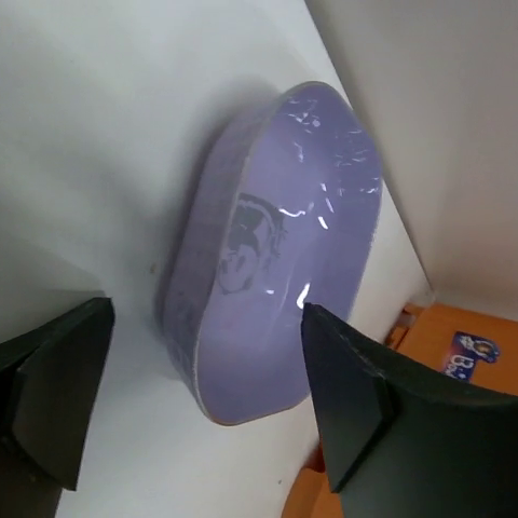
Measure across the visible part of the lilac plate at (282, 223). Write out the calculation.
True size ~ 14.2 cm
Edges: (221, 422), (325, 84)
Size in the image = sqrt((325 - 221)**2 + (422 - 84)**2) = 354 px
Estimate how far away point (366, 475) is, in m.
0.082
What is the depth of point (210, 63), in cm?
15.9
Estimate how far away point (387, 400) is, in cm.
7.2
